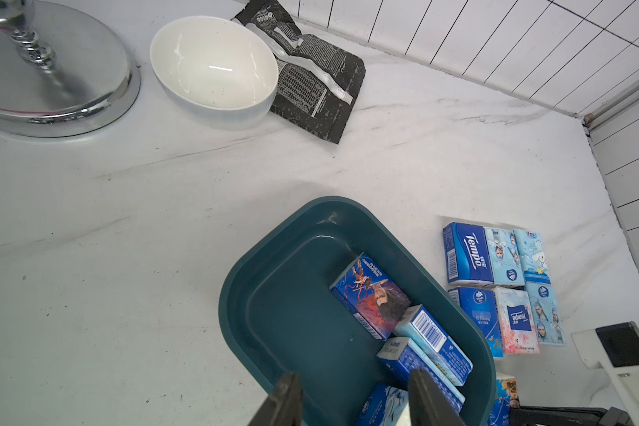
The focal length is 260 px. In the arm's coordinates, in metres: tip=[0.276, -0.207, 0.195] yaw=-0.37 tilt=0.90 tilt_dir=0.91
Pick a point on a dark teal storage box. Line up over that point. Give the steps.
Dark teal storage box: pixel (290, 328)
Going straight down, the gripper lands at: (284, 358)
Offset right in the picture: about 0.003 m
Offset up in the picture: about 0.026 m
Picture right, in the arm's axes = (cos(yaw), sin(yaw)) = (cos(-0.37), sin(-0.37)) = (0.932, -0.362)
Picture up, in the arm's axes = (-sin(yaw), cos(yaw)) = (0.362, 0.932)
Move = offset right * picture right + offset up * picture up = 0.003 * (0.932, -0.362) + 0.026 * (0.362, 0.932) = (0.012, 0.023) m
Target = tip + move = (0.276, -0.207) + (0.012, 0.023) = (0.288, -0.184) m
Length of the move = sqrt(0.012^2 + 0.023^2) = 0.026 m
Lined up already (within 0.02 m)? 0.026 >= 0.02, so no
